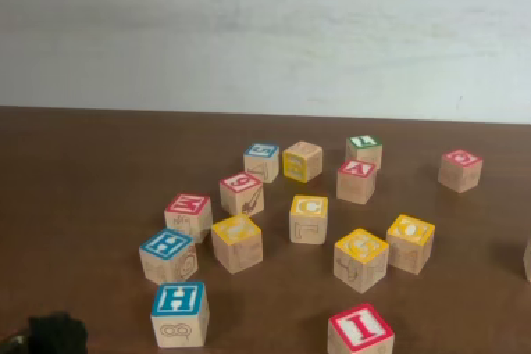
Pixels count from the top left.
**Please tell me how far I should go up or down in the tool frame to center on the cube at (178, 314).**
131 millimetres down.

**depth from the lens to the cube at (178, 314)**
Approx. 283 millimetres.

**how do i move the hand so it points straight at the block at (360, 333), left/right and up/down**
33 millimetres to the right, then 134 millimetres down.

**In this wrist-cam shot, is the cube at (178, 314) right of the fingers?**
No.

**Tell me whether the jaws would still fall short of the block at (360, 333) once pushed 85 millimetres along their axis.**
Yes.

